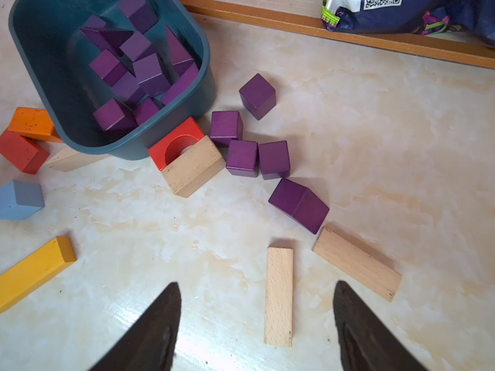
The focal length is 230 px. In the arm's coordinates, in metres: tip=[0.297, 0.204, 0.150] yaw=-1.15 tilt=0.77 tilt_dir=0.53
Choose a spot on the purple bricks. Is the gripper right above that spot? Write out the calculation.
Purple bricks: pixel (298, 203)
Going straight down, the gripper lands at: (269, 266)
Offset right in the picture: about 0.028 m
Offset up in the picture: about 0.052 m
Picture right, in the arm's axes = (cos(yaw), sin(yaw)) = (cos(-1.15), sin(-1.15)) = (0.408, -0.913)
Picture up, in the arm's axes = (-sin(yaw), cos(yaw)) = (0.913, 0.408)
Move = offset right * picture right + offset up * picture up = 0.028 * (0.408, -0.913) + 0.052 * (0.913, 0.408) = (0.059, -0.004) m
New position = tip + move = (0.297, 0.204) + (0.059, -0.004) = (0.356, 0.200) m
Length of the move = sqrt(0.059^2 + (-0.004)^2) = 0.059 m
Lined up (within 0.02 m)? 0.059 >= 0.02, so no
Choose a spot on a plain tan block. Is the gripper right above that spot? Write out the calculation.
Plain tan block: pixel (278, 297)
Going straight down, the gripper lands at: (269, 266)
Offset right in the picture: about 0.008 m
Offset up in the picture: about -0.024 m
Picture right, in the arm's axes = (cos(yaw), sin(yaw)) = (cos(-1.15), sin(-1.15)) = (0.408, -0.913)
Picture up, in the arm's axes = (-sin(yaw), cos(yaw)) = (0.913, 0.408)
Move = offset right * picture right + offset up * picture up = 0.008 * (0.408, -0.913) + (-0.024) * (0.913, 0.408) = (-0.019, -0.017) m
New position = tip + move = (0.297, 0.204) + (-0.019, -0.017) = (0.278, 0.187) m
Length of the move = sqrt((-0.019)^2 + (-0.017)^2) = 0.025 m
Lined up (within 0.02 m)? 0.025 >= 0.02, so no
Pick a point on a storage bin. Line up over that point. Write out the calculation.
Storage bin: pixel (44, 51)
Going straight down, the gripper lands at: (269, 266)
Offset right in the picture: about -0.265 m
Offset up in the picture: about 0.221 m
Picture right, in the arm's axes = (cos(yaw), sin(yaw)) = (cos(-1.15), sin(-1.15)) = (0.408, -0.913)
Picture up, in the arm's axes = (-sin(yaw), cos(yaw)) = (0.913, 0.408)
Move = offset right * picture right + offset up * picture up = -0.265 * (0.408, -0.913) + 0.221 * (0.913, 0.408) = (0.094, 0.332) m
New position = tip + move = (0.297, 0.204) + (0.094, 0.332) = (0.391, 0.536) m
Length of the move = sqrt(0.094^2 + 0.332^2) = 0.345 m
Already lined up (within 0.02 m)? 0.345 >= 0.02, so no
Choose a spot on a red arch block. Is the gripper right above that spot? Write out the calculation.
Red arch block: pixel (175, 139)
Going straight down, the gripper lands at: (269, 266)
Offset right in the picture: about -0.097 m
Offset up in the picture: about 0.117 m
Picture right, in the arm's axes = (cos(yaw), sin(yaw)) = (cos(-1.15), sin(-1.15)) = (0.408, -0.913)
Picture up, in the arm's axes = (-sin(yaw), cos(yaw)) = (0.913, 0.408)
Move = offset right * picture right + offset up * picture up = -0.097 * (0.408, -0.913) + 0.117 * (0.913, 0.408) = (0.067, 0.136) m
New position = tip + move = (0.297, 0.204) + (0.067, 0.136) = (0.364, 0.340) m
Length of the move = sqrt(0.067^2 + 0.136^2) = 0.152 m
Lined up (within 0.02 m)? 0.152 >= 0.02, so no
